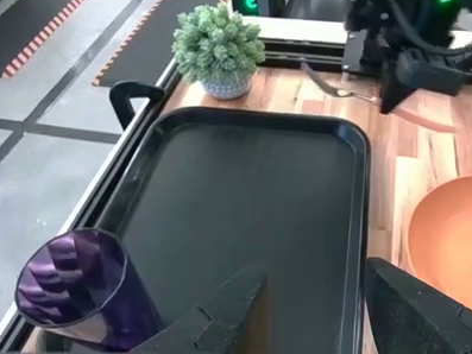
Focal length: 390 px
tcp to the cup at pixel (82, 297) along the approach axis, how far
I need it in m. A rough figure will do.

0.22 m.

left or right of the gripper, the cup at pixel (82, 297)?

Left.

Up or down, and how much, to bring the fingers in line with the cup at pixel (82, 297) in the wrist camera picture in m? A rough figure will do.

Down: 0.15 m.

